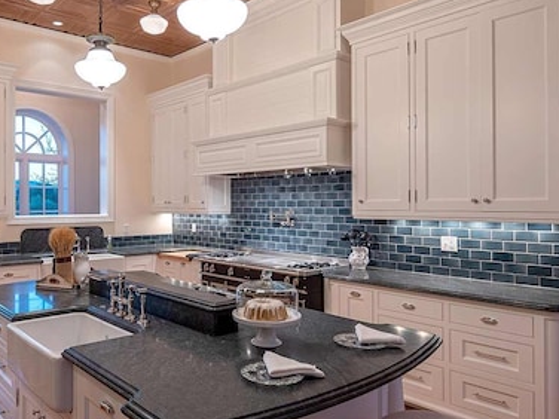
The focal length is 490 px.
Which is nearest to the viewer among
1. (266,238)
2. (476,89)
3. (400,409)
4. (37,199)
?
(400,409)

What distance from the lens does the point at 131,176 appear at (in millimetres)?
6012

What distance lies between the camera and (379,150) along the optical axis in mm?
3821

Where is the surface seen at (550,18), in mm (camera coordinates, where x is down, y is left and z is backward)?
(-1058, -1484, -3091)

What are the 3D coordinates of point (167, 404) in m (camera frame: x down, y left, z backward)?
(0.51, 0.30, -1.24)

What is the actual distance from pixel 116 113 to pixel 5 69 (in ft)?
4.81

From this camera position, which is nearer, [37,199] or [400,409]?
[400,409]

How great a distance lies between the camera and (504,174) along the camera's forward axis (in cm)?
323

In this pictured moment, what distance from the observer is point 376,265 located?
13.7 ft

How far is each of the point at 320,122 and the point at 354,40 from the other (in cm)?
66

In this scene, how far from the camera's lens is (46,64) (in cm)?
518

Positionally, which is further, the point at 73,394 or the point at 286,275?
the point at 286,275

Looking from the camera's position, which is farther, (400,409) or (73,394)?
(400,409)

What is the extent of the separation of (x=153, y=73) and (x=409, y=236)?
155 inches

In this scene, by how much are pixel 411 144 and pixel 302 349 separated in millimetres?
2220

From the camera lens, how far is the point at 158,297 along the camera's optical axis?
2254 mm

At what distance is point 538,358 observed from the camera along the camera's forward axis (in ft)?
9.44

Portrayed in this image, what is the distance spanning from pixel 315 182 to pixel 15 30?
3.50m

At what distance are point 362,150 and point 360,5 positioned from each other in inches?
49.2

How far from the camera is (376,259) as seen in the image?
419cm

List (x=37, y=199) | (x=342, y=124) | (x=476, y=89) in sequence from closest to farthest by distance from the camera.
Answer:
(x=476, y=89) → (x=342, y=124) → (x=37, y=199)

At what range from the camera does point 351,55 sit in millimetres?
4019

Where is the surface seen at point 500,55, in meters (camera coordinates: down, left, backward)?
(-0.91, -1.29, -3.26)
